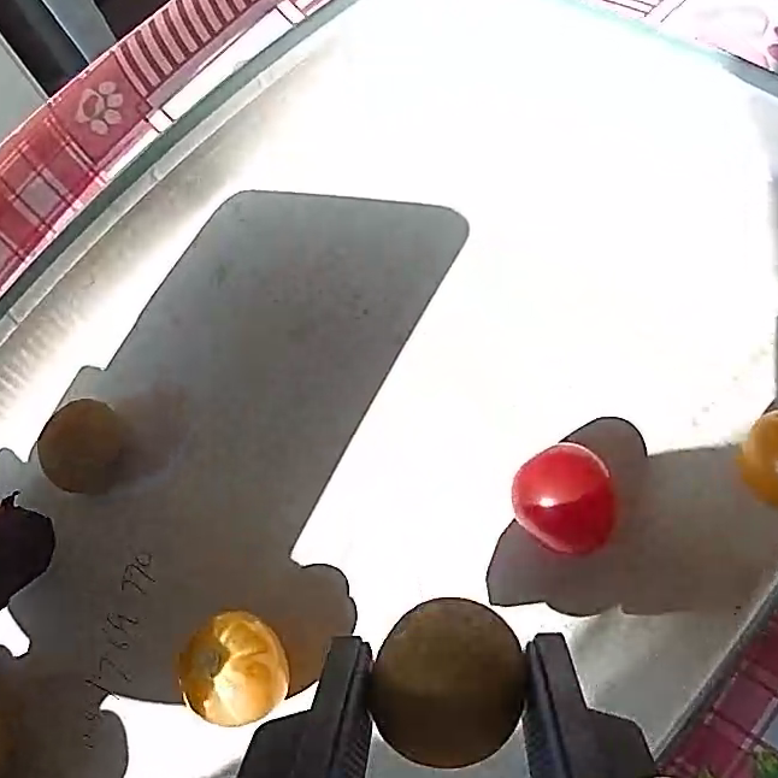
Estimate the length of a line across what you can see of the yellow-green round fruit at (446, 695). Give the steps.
Real size ≈ 2.7 cm
Endpoints: (436, 769), (460, 598)
Size in pixels = √((460 − 436)² + (769 − 598)²) = 173 px
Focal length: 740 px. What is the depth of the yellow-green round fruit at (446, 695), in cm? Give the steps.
Depth = focal length × real size / size in pixels = 740 × 2.7 / 173 = 11.5 cm
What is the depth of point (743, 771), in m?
0.141
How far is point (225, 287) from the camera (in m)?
0.210
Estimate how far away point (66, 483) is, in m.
0.182
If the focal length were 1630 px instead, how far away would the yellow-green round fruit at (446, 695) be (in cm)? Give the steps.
Depth = focal length × real size / size in pixels = 1630 × 2.7 / 173 = 25.4 cm
